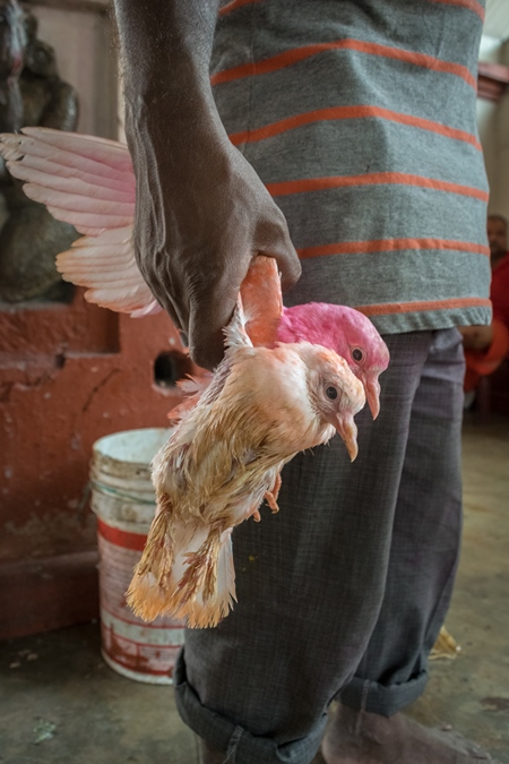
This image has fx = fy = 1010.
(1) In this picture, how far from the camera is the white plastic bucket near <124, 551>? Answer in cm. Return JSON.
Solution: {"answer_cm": 150.2}
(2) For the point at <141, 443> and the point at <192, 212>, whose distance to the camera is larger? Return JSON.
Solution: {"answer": "point at <141, 443>"}
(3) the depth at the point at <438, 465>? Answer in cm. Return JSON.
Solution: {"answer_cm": 115.8}
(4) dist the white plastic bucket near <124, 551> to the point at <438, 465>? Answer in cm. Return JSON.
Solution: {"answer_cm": 55.3}
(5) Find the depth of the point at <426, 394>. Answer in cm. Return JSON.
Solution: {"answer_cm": 111.7}
